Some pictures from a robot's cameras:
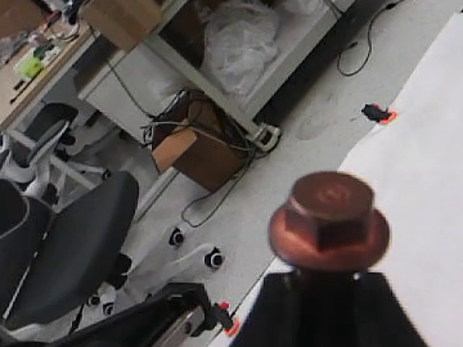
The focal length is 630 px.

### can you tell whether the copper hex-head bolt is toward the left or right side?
Right.

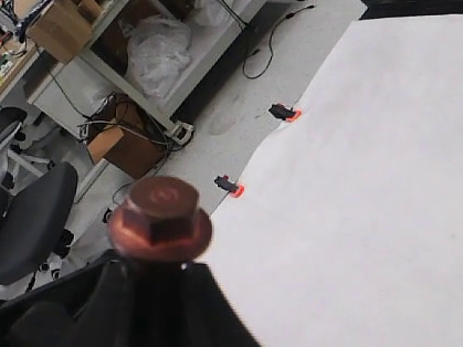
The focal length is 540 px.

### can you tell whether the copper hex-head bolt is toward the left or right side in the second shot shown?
Left.

